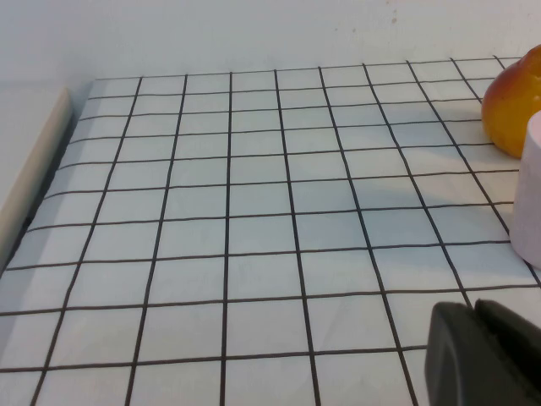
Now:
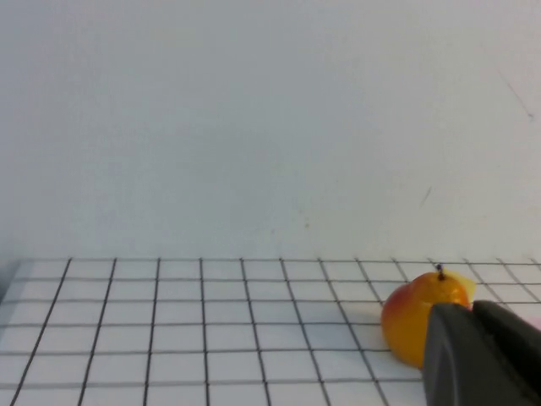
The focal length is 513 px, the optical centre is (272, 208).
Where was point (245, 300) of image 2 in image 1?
[325, 106]
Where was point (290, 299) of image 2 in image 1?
[374, 103]
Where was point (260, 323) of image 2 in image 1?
[342, 126]
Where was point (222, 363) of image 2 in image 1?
[304, 164]
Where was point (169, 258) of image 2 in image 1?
[242, 71]
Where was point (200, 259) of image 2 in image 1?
[275, 70]
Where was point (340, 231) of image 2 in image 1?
[431, 25]
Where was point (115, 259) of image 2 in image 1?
[186, 75]
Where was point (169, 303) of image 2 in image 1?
[245, 113]
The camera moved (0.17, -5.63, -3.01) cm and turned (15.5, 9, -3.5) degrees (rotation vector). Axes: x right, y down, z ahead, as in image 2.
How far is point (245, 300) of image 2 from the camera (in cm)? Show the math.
In image 1: (325, 106)
Lens distortion: small
With the camera's turn undone = (325, 106) rotated by (-15.5, -9, 3.5) degrees = (245, 247)
Shift in y = 247 - 300 = -53 px
Pixels from centre = 247 - 208 = 39 px
Depth = (focal length * move down - pixels from centre * move ahead) / shift = (513 * (-5.63) - 39 * (-3.01)) / (-53) = (-2888.19 - (-117.39)) / (-53) = -2770.8 / (-53) = 52.3 cm
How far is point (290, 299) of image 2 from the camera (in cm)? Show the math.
In image 1: (374, 103)
Lens distortion: small
With the camera's turn undone = (374, 103) rotated by (-15.5, -9, 3.5) degrees = (292, 248)
Shift in y = 248 - 299 = -51 px
Pixels from centre = 248 - 208 = 40 px
Depth = (focal length * move down - pixels from centre * move ahead) / shift = (513 * (-5.63) - 40 * (-3.01)) / (-51) = (-2888.19 - (-120.4)) / (-51) = -2767.79 / (-51) = 54.3 cm
